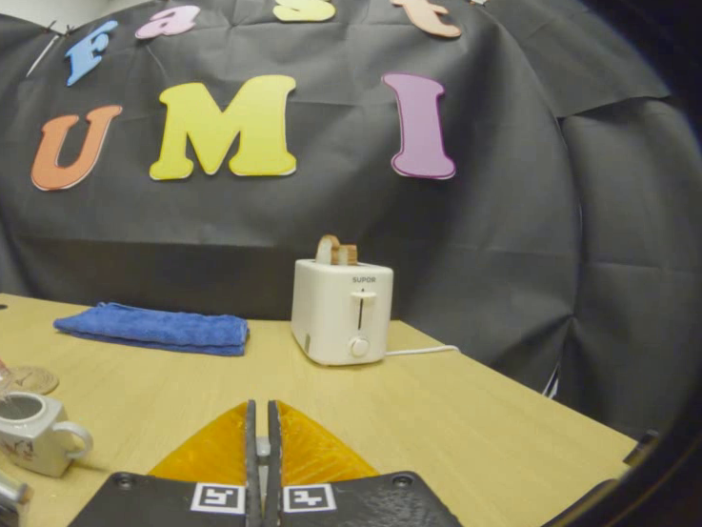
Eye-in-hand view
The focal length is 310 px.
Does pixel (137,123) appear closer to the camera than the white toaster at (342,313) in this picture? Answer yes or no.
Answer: no
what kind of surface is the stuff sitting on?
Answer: light wood tabletop
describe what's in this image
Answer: A gripper with orange fingers faces a table holding a white toaster with bread in it, a folded blue cloth and a mug, with colorful letters on a black backdrop behind.
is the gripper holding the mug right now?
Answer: No, the mug is sitting off to the left of the gripper.
